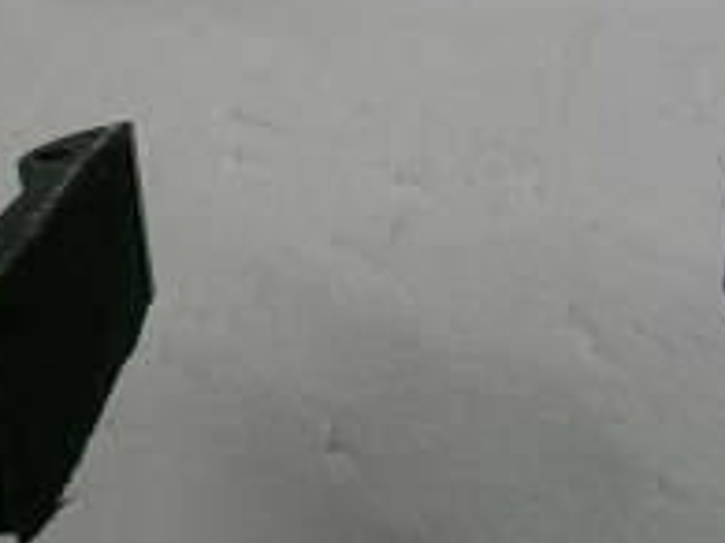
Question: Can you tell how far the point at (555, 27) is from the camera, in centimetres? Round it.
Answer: Approx. 18 cm

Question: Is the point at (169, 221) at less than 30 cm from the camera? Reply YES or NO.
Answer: YES

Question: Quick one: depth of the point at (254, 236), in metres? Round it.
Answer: Approx. 0.16 m

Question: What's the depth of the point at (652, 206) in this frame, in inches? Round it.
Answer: Approx. 6 in

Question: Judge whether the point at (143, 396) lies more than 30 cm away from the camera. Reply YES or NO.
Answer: NO

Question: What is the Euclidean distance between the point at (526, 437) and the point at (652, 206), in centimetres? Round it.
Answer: Approx. 5 cm

